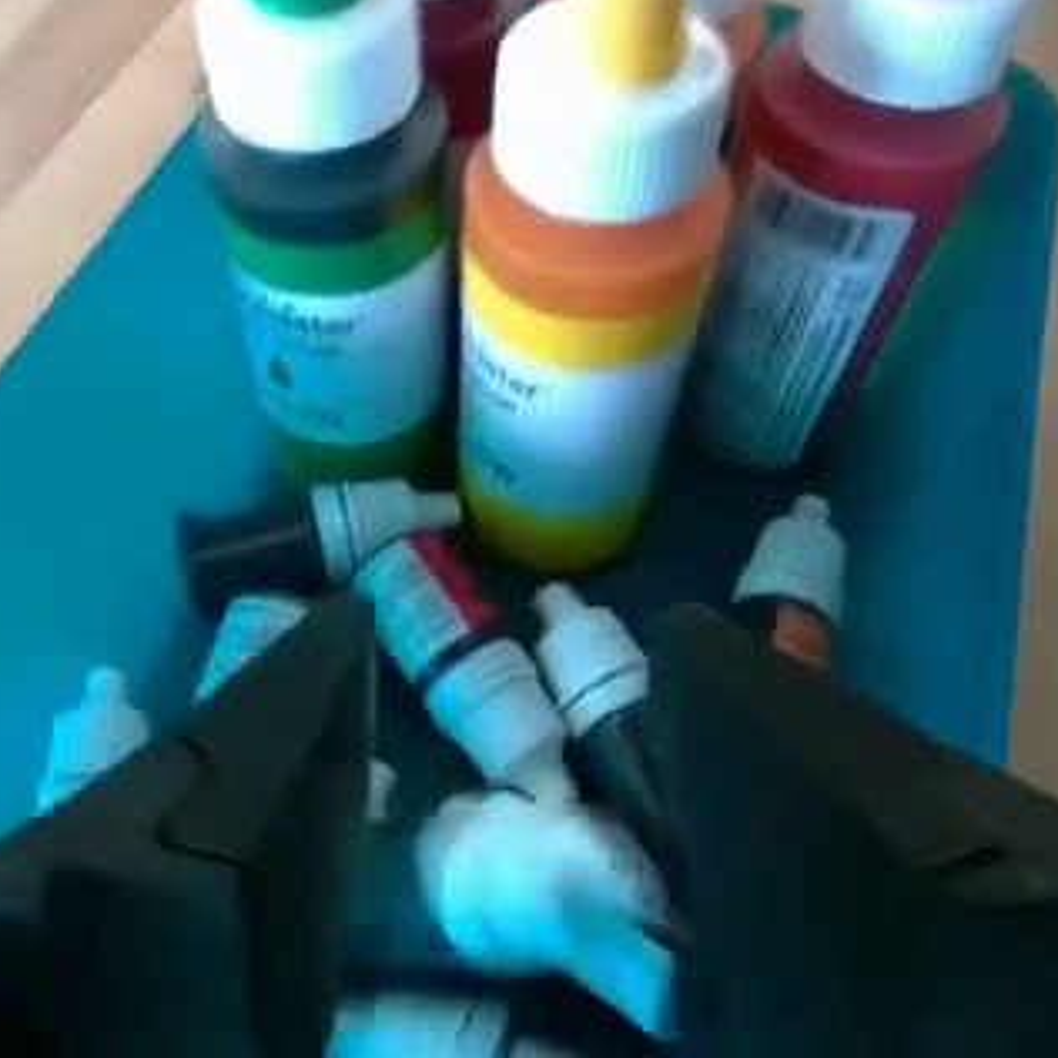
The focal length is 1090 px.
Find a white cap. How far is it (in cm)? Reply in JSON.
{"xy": [798, 567], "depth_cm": 17.7}
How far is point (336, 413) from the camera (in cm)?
17.5
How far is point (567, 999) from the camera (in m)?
0.148
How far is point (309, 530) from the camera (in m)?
0.178
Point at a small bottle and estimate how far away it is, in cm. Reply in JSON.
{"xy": [872, 102], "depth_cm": 14.5}
